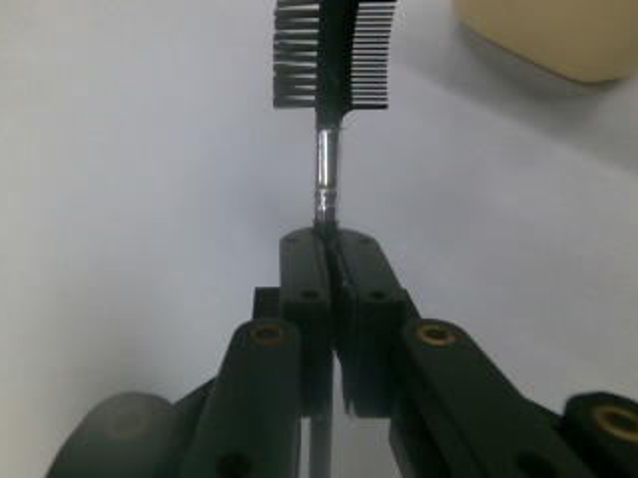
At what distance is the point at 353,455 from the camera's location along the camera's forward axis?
155 mm

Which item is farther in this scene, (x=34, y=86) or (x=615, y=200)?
(x=34, y=86)

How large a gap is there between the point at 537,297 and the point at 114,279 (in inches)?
6.86

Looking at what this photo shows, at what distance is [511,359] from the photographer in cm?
15.6

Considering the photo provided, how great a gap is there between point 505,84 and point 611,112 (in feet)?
0.133

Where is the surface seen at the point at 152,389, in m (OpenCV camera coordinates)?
(-0.069, 0.062, 0.174)

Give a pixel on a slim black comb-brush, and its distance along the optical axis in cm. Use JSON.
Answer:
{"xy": [333, 54], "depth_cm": 8.7}

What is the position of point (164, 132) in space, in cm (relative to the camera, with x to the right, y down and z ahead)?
(-7.8, -5.4, 21.2)

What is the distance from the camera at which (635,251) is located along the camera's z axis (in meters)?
0.161

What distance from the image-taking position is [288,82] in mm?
90

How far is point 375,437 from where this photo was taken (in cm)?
15.5

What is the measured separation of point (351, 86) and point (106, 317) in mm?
156

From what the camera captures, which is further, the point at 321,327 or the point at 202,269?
the point at 202,269

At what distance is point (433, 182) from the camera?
0.594 feet

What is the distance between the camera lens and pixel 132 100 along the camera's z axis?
0.221m

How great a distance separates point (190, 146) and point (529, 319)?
16.3cm

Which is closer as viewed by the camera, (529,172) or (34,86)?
(529,172)

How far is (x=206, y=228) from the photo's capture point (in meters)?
0.192
